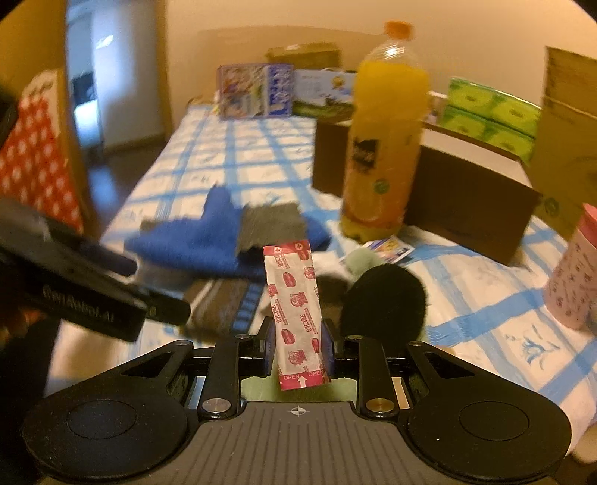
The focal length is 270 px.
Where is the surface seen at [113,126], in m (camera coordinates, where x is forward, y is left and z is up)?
(2.280, 1.981, 1.416)

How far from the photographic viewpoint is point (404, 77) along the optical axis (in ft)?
0.740

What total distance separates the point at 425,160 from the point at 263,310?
10.69 inches

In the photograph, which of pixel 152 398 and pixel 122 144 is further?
pixel 122 144

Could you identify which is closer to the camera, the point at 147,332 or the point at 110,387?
the point at 110,387

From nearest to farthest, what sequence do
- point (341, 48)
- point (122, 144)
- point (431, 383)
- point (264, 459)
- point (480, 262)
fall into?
point (264, 459), point (431, 383), point (480, 262), point (341, 48), point (122, 144)

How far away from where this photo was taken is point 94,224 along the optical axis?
1418mm

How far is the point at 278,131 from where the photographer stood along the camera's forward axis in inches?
31.38

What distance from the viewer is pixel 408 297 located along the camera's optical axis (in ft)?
0.650

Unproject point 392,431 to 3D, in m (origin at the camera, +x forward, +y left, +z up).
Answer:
(0.048, -0.020, -0.036)

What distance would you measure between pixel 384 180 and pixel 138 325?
10.69 inches

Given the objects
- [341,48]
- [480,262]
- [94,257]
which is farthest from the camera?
[341,48]

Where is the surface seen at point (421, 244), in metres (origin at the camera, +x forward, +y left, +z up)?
(0.336, -0.159, 0.017)

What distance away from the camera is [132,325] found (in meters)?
0.105

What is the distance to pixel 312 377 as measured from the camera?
0.390ft

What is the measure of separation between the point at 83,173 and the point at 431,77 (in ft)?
8.452

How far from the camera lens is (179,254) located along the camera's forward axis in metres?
0.247

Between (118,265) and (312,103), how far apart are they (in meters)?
0.983

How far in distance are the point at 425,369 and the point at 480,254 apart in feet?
1.110

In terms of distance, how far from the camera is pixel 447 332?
0.231 m

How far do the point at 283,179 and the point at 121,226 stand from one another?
287mm

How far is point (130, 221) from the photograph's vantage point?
1.204 ft

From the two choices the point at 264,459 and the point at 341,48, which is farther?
the point at 341,48
